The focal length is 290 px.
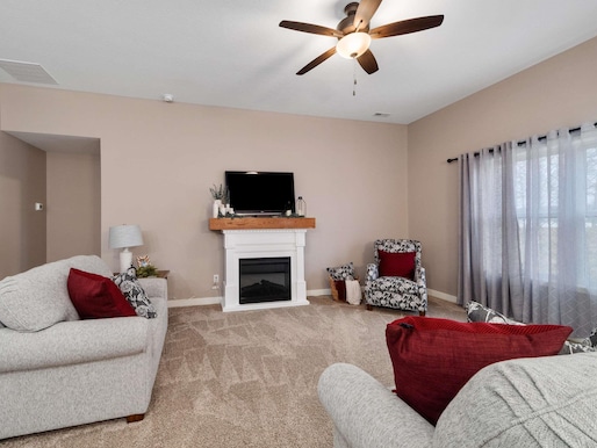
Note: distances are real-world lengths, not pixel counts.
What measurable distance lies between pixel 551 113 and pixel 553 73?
1.24 feet

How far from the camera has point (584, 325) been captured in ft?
9.37

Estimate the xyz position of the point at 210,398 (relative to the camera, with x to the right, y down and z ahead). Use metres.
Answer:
(-0.57, 1.12, 1.90)

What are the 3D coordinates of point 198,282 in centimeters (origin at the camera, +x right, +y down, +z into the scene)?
(-138, 79, 395)

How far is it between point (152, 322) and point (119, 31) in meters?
2.37

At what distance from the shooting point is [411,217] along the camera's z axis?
4.94m

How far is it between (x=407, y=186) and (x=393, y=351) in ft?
14.9

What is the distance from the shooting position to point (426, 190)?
15.2 feet

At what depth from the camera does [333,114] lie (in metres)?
4.45

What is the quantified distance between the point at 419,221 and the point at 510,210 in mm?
1448

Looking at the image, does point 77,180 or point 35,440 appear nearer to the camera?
point 35,440

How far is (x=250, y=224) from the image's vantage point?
12.5ft

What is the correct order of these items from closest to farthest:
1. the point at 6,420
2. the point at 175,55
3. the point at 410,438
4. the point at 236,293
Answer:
the point at 410,438, the point at 6,420, the point at 175,55, the point at 236,293

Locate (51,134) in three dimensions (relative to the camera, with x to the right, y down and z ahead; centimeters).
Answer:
(-299, -109, 331)

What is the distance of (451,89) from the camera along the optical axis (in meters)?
3.70

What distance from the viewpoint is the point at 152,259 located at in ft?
12.3

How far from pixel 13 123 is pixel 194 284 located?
288cm

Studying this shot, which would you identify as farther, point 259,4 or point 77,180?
point 77,180

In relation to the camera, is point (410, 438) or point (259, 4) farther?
point (259, 4)

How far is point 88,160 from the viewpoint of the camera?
4.38m

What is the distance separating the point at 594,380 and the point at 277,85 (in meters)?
3.52

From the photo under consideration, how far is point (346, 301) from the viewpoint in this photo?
420cm

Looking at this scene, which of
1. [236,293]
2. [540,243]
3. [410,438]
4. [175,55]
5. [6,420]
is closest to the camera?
[410,438]
